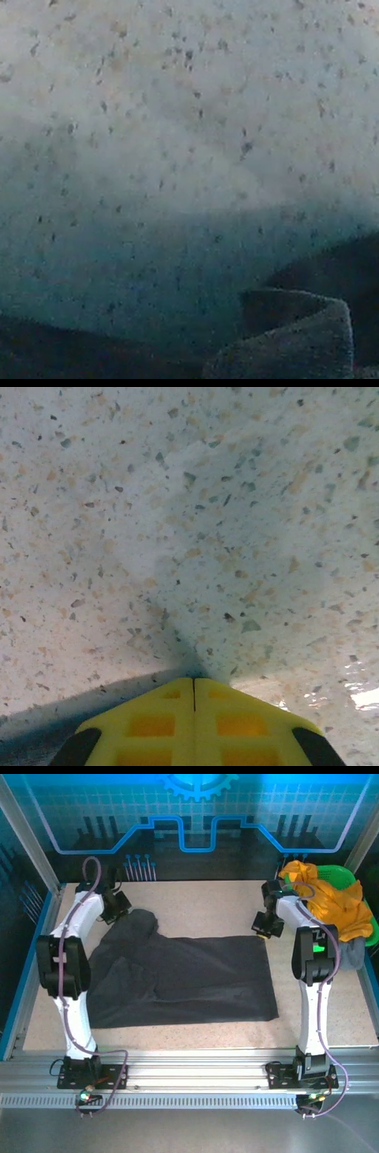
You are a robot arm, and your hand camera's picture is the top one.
- Camera distance of the point at 102,22, in millimetres? Just the number.
= 195
- Camera distance of the grey cloth seen at 285,348, in millimetres? Just the number.
= 85
- Camera distance of the point at 200,104, in millimetres? Just the number.
= 205
- Camera distance of the point at 158,248, in millimetres? Just the number.
= 205
- Camera distance of the point at 129,133, in millimetres? Just the number.
= 200
- Camera distance of the point at 274,107, in millimetres? Just the number.
= 211
- Camera distance of the point at 305,4, in millimetres? Just the number.
= 212
- How far away does the point at 149,20 sit from the point where this was shot, in millimetres? Just the number.
= 199
